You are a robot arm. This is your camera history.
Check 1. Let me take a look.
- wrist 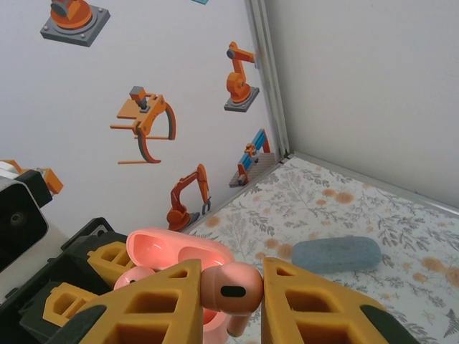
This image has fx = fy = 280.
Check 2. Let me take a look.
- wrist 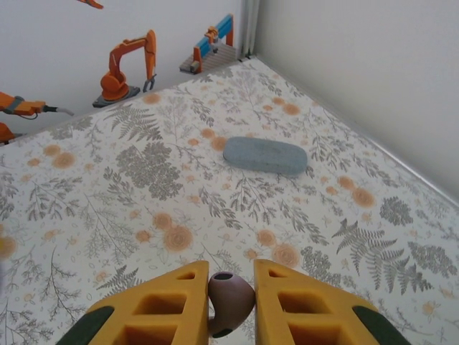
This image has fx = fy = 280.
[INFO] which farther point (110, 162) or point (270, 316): point (110, 162)
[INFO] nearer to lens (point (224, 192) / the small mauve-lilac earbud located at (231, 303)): the small mauve-lilac earbud located at (231, 303)
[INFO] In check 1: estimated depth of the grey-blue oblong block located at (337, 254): 0.518 meters
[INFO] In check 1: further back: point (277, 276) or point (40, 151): point (40, 151)
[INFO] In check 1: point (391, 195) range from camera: 0.643 meters
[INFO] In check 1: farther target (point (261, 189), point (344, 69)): point (261, 189)
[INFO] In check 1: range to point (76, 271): 0.176 meters
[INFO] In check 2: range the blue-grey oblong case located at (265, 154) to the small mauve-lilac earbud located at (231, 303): 0.453 meters
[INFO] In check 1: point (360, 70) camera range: 0.624 meters
